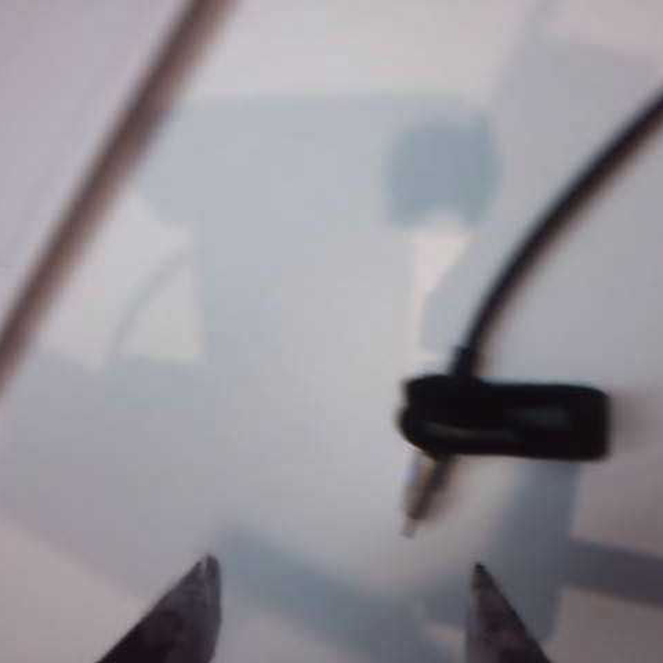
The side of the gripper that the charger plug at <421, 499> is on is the right.
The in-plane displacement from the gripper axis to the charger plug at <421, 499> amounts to 1.3 cm to the right and 3.8 cm down.
